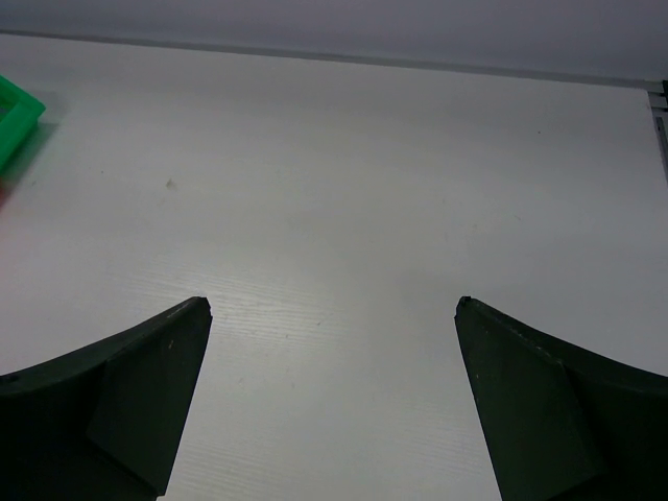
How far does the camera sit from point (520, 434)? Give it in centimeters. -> 9.7 centimeters
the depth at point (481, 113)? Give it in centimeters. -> 55.8 centimeters
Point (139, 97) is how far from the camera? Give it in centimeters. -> 60.9 centimeters
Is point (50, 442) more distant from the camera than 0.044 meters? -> yes
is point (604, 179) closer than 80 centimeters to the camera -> yes
